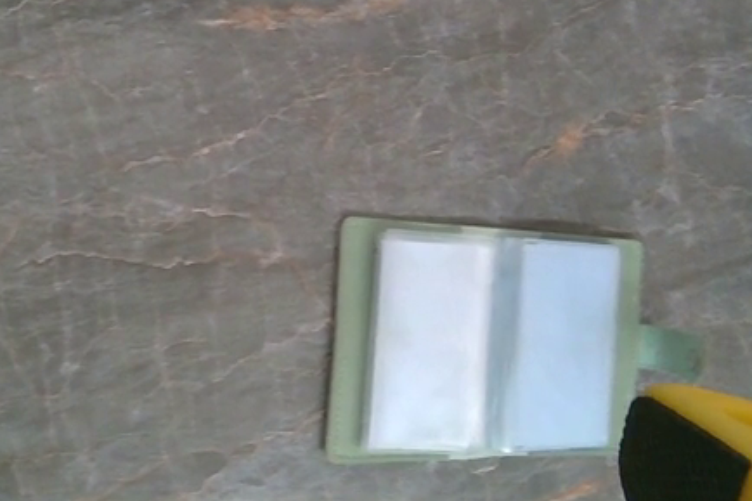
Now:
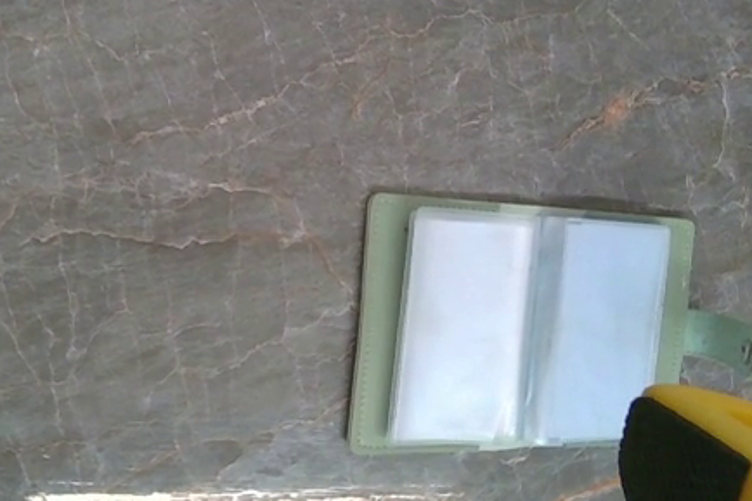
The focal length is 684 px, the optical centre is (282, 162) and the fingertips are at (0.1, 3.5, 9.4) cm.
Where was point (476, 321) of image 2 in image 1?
[442, 336]
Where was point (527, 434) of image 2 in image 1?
[494, 443]
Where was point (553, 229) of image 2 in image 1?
[512, 250]
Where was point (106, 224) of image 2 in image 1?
[98, 246]
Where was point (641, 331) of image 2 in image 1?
[598, 345]
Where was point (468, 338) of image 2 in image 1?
[436, 352]
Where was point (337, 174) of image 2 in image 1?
[311, 199]
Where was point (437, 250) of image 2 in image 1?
[404, 269]
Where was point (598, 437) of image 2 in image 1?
[562, 446]
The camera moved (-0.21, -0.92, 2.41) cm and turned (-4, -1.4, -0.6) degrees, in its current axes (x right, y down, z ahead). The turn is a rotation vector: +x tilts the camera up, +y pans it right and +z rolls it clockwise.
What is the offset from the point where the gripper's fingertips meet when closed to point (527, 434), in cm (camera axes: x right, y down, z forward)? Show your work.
In image 1: (494, 443)
Lens distortion: small
With the camera's turn undone = (494, 443) rotated by (4, 1.4, 0.6) degrees = (504, 393)
Parallax in y = 393 - 434 = -41 px
Pixels from centre = 393 - 162 = 231 px
Depth = (focal length * move down - pixels from centre * move ahead) / parallax = (684 * (-0.92) - 231 * 2.41) / (-41) = (-629.28 - 556.71) / (-41) = -1185.99 / (-41) = 28.9 cm
Right of the camera = (x - centre x) * depth / focal length = (527 - 282) * 28.9 / 684 = 10.4 cm
Down from the camera = (y - centre y) * depth / focal length = (434 - 162) * 28.9 / 684 = 11.5 cm
Offset = (right, down, depth) - fingertips = (10.4, 11.5, 28.9) - (0.1, 3.5, 9.4) = (10.3, 8.0, 19.5) cm
Would closing now pinch that exact spot? no
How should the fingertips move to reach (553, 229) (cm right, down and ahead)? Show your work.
In image 1: (512, 250)
Lens distortion: small
With the camera's turn undone = (512, 250) rotated by (4, 1.4, 0.6) degrees = (528, 205)
Parallax in x = 528 - 553 = -25 px
Pixels from centre = 528 - 282 = 246 px
Depth = (focal length * move right - pixels from centre * move ahead) / parallax = (684 * (-0.21) - 246 * 2.41) / (-25) = (-143.64 - 592.86) / (-25) = -736.5 / (-25) = 29.5 cm
Right of the camera = (x - centre x) * depth / focal length = (553 - 282) * 29.5 / 684 = 11.7 cm
Down from the camera = (y - centre y) * depth / focal length = (229 - 162) * 29.5 / 684 = 2.9 cm
Offset = (right, down, depth) - fingertips = (11.7, 2.9, 29.5) - (0.1, 3.5, 9.4) = (11.6, -0.6, 20.1) cm
Would closing now pinch that exact spot? no
